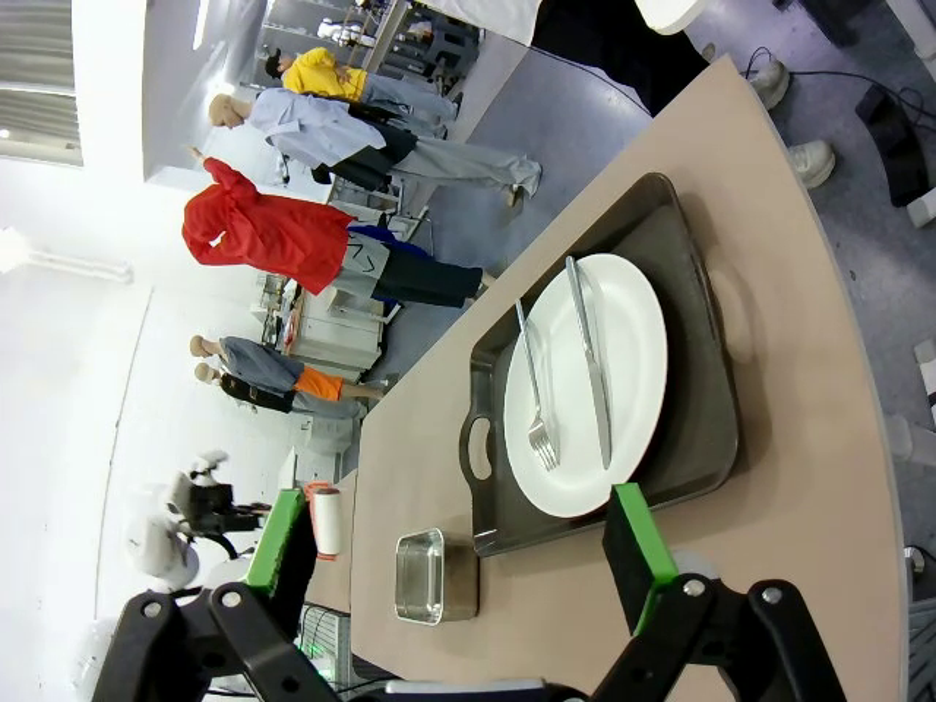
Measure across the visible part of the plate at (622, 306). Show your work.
Physical size ≈ 25.3 cm
Edge pixels: (557, 514), (614, 256)
Size in pixels = √((614 − 557)² + (514 − 256)²) = 264 px
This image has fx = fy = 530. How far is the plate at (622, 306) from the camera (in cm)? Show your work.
Distance from the camera = focal length × physical size / size in pixels = 530 × 25.3 / 264 = 50.8 cm
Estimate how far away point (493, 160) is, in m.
2.597
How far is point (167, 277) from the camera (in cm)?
496.2
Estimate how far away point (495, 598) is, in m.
0.598
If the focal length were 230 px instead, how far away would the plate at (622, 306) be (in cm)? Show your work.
Distance from the camera = focal length × physical size / size in pixels = 230 × 25.3 / 264 = 22.0 cm
